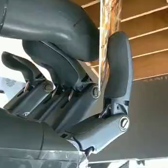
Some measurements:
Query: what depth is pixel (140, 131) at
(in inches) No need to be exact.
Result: 12 inches
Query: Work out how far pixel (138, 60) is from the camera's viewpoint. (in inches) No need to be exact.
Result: 10 inches
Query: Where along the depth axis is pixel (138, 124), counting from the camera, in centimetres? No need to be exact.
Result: 32 centimetres
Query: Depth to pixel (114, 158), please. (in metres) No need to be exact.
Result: 0.32 metres
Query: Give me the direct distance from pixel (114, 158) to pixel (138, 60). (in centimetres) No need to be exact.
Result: 16 centimetres
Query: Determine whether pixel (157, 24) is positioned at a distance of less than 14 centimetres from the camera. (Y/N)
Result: N
